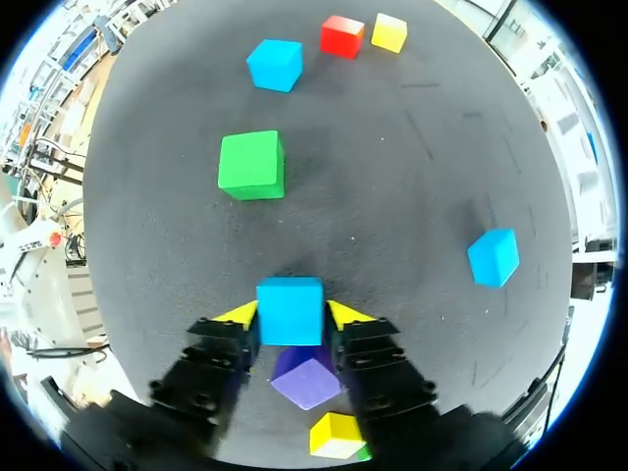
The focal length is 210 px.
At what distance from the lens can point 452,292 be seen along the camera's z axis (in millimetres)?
110

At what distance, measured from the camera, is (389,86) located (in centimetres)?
12.6

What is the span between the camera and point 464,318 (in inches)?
4.22

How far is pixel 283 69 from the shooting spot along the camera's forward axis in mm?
107

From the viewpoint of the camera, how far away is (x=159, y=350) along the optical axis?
11.6 centimetres

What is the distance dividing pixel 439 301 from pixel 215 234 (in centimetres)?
15.3

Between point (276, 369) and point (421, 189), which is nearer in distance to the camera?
point (276, 369)

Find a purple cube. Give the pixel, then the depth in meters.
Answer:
(306, 381), 0.081 meters

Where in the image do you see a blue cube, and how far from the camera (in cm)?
(289, 299), 9.0 cm

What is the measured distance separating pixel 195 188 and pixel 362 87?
14.2 centimetres

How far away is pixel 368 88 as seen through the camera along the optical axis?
0.126 meters

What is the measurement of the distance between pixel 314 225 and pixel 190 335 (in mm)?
86

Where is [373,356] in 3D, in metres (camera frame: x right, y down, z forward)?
(0.027, 0.047, 0.063)

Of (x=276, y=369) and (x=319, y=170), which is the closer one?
(x=276, y=369)

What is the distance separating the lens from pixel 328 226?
0.118m

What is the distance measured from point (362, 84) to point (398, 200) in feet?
0.311

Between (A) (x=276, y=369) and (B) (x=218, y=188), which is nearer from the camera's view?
(A) (x=276, y=369)

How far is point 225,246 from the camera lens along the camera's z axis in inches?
4.73

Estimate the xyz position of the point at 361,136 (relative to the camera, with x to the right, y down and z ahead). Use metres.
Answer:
(0.039, -0.060, 0.122)
